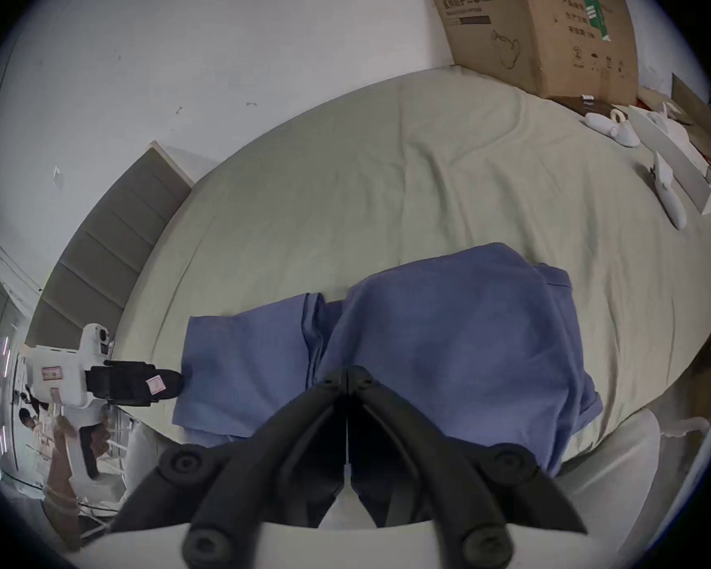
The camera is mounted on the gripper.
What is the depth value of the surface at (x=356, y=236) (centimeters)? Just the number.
27.6
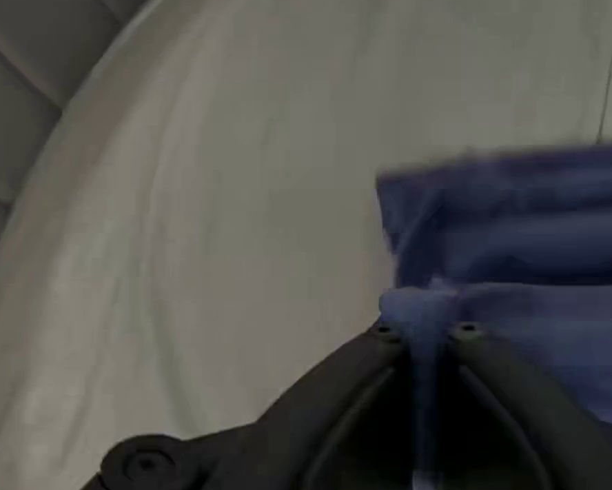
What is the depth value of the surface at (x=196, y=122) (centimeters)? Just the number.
26.3
